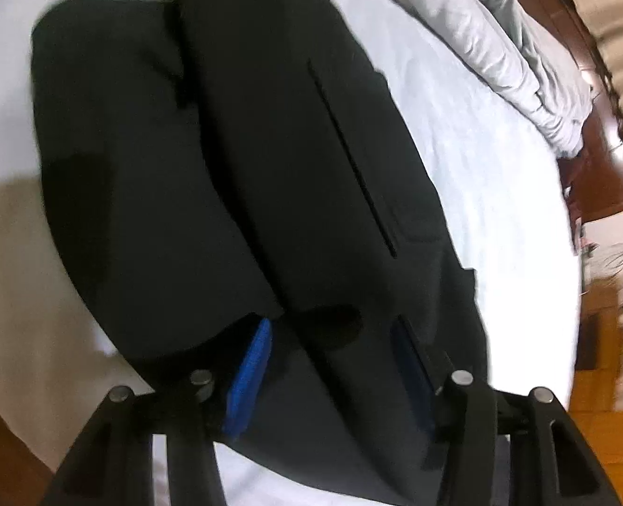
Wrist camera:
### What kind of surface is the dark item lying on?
A white cloth, like a bedsheet

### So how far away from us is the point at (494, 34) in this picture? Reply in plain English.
That's 35.6 cm.

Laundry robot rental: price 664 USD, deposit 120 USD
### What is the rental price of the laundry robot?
The rental price is 664 USD.

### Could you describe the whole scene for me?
A black piece of clothing is spread out on a white sheet, with two dark gripper fingers reaching in from the bottom, one showing a blue strip. A bundle of pale grey fabric lies near the top right, and shiny reddish-brown and orange-brown areas are visible beyond the sheet.

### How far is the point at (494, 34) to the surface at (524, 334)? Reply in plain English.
That's roughly 58.2 cm.

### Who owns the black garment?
Can't tell from the photo

